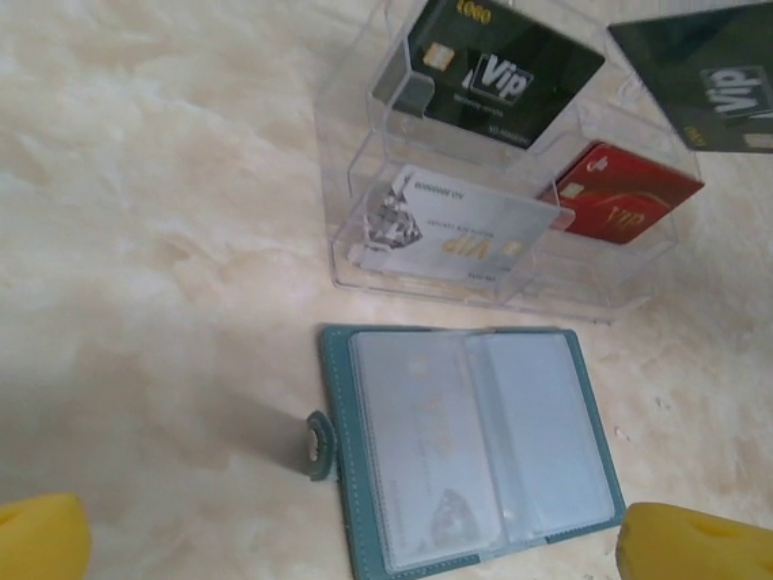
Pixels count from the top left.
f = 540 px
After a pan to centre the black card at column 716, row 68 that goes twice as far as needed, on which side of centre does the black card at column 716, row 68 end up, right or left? Left.
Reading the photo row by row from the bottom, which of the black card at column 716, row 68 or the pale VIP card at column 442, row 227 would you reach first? The pale VIP card.
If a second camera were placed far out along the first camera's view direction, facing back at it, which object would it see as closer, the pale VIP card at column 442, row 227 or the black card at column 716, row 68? The pale VIP card.
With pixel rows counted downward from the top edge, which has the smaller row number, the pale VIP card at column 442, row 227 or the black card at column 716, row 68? The black card.
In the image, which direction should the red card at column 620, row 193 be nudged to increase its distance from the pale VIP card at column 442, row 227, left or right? Right.
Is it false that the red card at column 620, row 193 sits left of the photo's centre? Yes.
